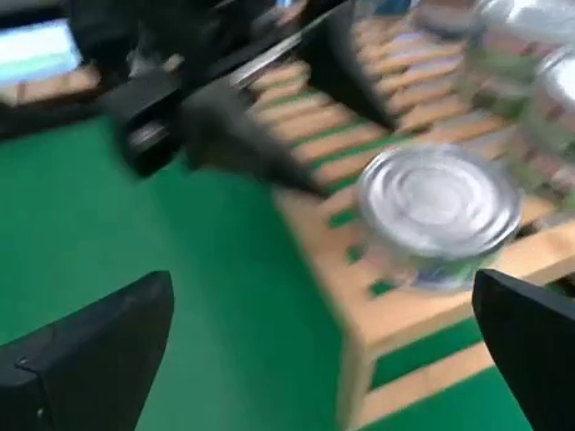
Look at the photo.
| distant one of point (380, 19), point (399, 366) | Point (380, 19) |
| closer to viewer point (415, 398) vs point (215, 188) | Point (415, 398) |
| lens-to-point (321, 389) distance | 13.8 inches |
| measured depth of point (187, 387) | 13.9 inches |
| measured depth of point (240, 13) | 8.7 inches |
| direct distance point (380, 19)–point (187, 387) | 16.8 inches |
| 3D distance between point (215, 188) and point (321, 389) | 11.0 inches |
